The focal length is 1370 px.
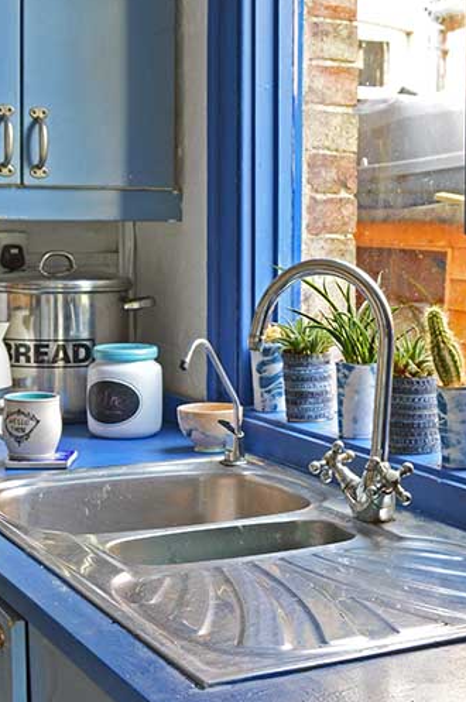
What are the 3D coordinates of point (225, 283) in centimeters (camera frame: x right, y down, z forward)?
(-1, -13, 255)

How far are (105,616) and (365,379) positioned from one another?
762 millimetres

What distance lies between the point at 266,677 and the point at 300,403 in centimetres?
105

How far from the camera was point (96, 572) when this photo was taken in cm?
163

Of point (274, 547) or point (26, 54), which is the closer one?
point (274, 547)

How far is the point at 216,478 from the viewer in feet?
7.27

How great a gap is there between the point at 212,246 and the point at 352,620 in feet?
4.18

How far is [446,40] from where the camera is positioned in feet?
6.92

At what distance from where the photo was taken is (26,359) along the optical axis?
8.84 ft

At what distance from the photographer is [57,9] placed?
259 cm

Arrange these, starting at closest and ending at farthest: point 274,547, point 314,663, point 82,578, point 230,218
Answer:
point 314,663
point 82,578
point 274,547
point 230,218

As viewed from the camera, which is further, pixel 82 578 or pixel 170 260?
pixel 170 260

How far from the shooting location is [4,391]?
254 centimetres

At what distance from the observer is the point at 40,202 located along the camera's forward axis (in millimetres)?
2603

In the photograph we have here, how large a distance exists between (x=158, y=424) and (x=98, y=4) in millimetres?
804

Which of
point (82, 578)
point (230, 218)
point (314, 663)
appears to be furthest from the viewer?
point (230, 218)

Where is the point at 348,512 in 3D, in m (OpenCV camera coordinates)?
(0.16, 0.22, 1.90)

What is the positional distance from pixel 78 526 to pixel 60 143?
0.81 m

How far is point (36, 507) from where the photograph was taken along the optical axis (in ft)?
6.97

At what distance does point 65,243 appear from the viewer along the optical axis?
305 cm

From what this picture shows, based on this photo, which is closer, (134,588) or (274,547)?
(134,588)

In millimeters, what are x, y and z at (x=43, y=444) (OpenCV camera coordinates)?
(-303, 149, 2245)

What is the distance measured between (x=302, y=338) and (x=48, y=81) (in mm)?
732
